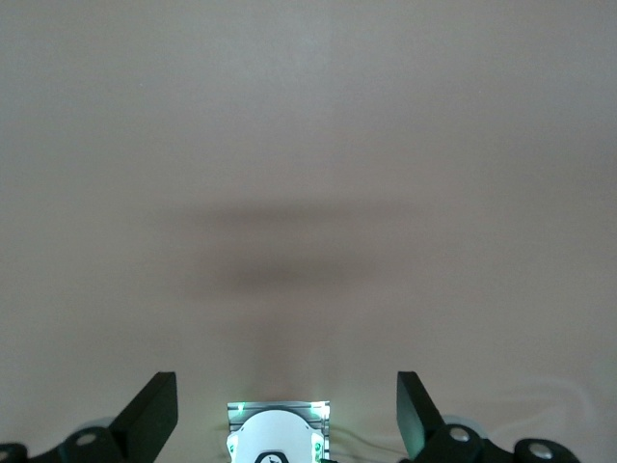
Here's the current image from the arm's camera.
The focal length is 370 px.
Distance of the point at (305, 425) from the lens? Reply in plain English.
=> The point at (305, 425) sits about 0.706 meters away.
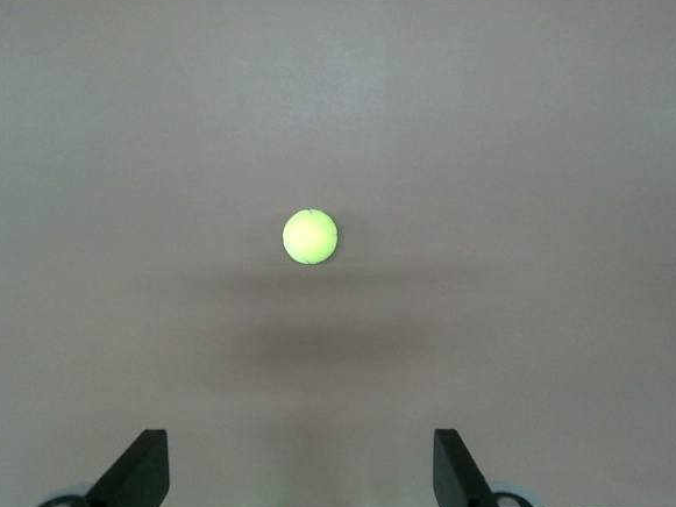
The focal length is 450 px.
Distance of the point at (109, 375) from the lens? Reply in plain English.
=> The point at (109, 375) sits about 0.614 meters away.
